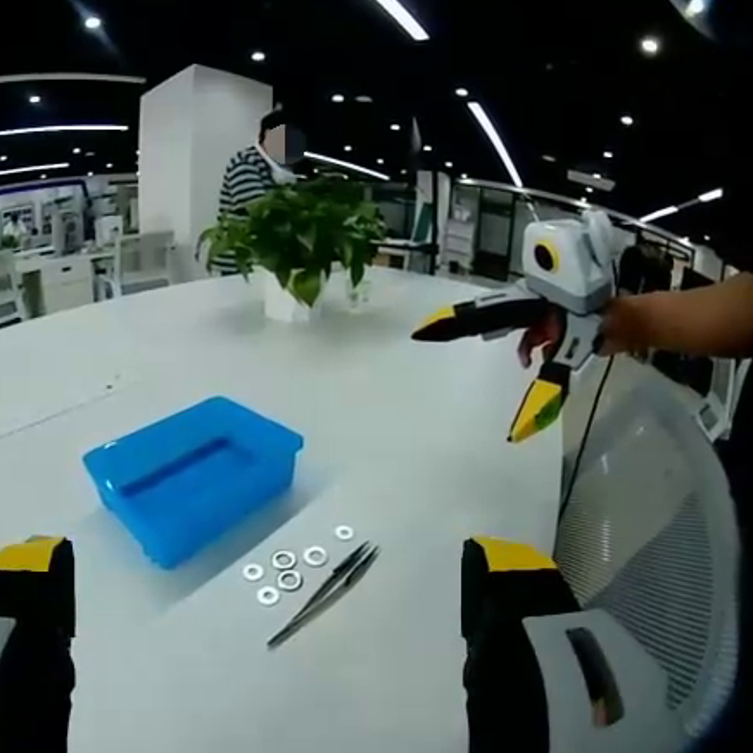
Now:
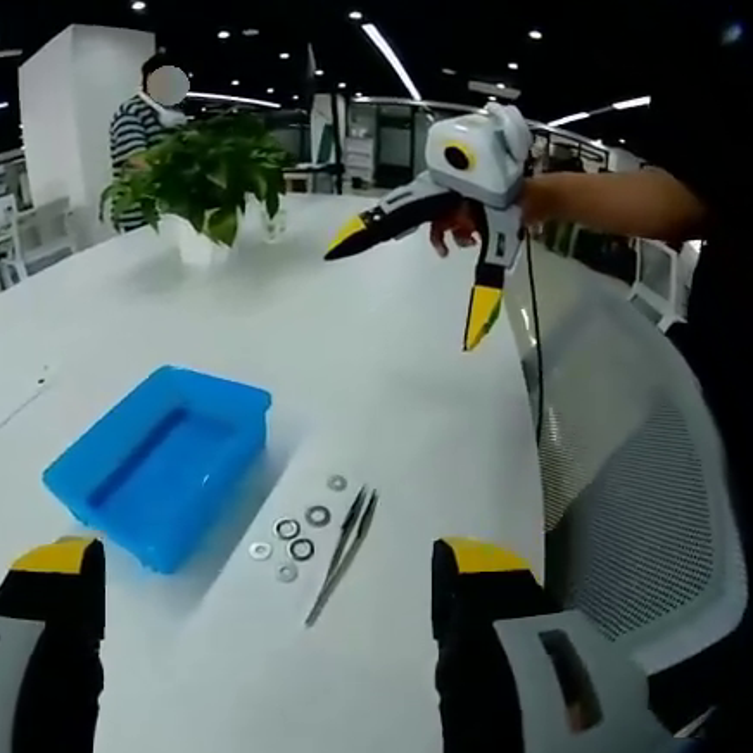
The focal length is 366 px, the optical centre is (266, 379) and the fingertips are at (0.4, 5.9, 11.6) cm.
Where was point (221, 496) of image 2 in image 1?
[236, 517]
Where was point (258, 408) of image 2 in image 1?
[290, 449]
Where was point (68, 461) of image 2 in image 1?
[111, 453]
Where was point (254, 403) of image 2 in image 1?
[288, 444]
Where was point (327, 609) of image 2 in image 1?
[295, 638]
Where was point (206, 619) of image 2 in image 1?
[187, 618]
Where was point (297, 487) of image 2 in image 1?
[306, 528]
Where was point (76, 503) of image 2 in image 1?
[109, 489]
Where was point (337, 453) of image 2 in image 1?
[354, 506]
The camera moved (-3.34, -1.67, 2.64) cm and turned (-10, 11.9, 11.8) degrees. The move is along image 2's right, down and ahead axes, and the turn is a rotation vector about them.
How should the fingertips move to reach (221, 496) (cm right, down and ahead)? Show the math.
Match in image 1: (236, 517)
Lens distortion: small
Corrected for the turn = (236, 517) rotated by (10, -11.9, -11.8) degrees = (183, 462)
Parallax in x = 183 − 221 = -38 px
Pixels from centre = 183 − 266 = -83 px
Depth = (focal length × move right − pixels from centre × move ahead) / parallax = (366 × (-3.34) − (-83) × 2.64) / (-38) = (-1222.44 − (-219.12)) / (-38) = -1003.32 / (-38) = 26.4 cm
Right of the camera ≈ -3.4 cm
Down from the camera ≈ 8.8 cm
From the fingertips = (right, down, depth) − fingertips = (-3.4, 8.8, 26.4) − (0.4, 5.9, 11.6) = (-3.8, 2.9, 14.8) cm
Between the fingers? no
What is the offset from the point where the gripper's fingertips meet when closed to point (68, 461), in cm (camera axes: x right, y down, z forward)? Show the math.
Match in image 1: (111, 453)
Lens distortion: too large to triangulate
Estimated depth ≈ 25.7 cm
Right of the camera ≈ -15.9 cm
Down from the camera ≈ 6.6 cm
From the fingertips = (right, down, depth) − fingertips = (-15.9, 6.6, 25.7) − (0.4, 5.9, 11.6) = (-16.3, 0.7, 14.1) cm
Between the fingers? no
